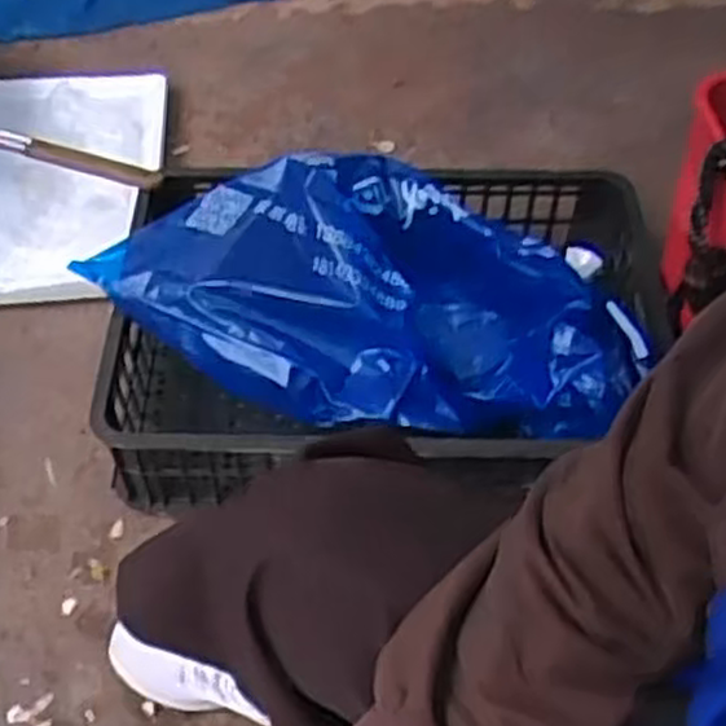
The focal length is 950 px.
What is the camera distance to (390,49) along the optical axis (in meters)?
1.573

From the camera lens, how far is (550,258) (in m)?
1.031

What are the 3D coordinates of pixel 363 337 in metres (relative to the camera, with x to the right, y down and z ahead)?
(0.000, -0.026, 0.957)

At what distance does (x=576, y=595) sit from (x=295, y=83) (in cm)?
123.5

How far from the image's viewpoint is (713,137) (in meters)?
0.941

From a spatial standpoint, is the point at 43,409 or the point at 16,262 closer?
the point at 43,409

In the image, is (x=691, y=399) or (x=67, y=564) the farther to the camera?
(x=67, y=564)

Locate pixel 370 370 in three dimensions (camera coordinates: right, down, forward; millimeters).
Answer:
(7, 8, 959)

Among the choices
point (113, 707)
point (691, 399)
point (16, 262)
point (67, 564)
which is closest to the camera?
point (691, 399)

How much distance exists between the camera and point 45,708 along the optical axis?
0.865 m

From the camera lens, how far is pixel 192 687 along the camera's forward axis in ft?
2.719

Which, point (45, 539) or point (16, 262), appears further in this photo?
point (16, 262)

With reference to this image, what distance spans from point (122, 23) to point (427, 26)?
0.534 meters

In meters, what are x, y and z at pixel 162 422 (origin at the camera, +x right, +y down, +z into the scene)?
(-0.224, 0.067, 1.051)

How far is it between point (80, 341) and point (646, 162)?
2.871 feet

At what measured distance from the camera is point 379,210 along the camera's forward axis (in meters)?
1.016

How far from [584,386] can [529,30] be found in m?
0.907

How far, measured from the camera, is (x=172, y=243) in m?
1.007

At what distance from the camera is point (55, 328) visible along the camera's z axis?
117.3 cm

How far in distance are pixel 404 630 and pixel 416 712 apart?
4.1 cm

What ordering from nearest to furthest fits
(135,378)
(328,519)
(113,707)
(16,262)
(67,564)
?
(328,519) → (113,707) → (67,564) → (135,378) → (16,262)

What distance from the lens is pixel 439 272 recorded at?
1.026 meters

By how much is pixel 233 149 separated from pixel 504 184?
0.427 meters
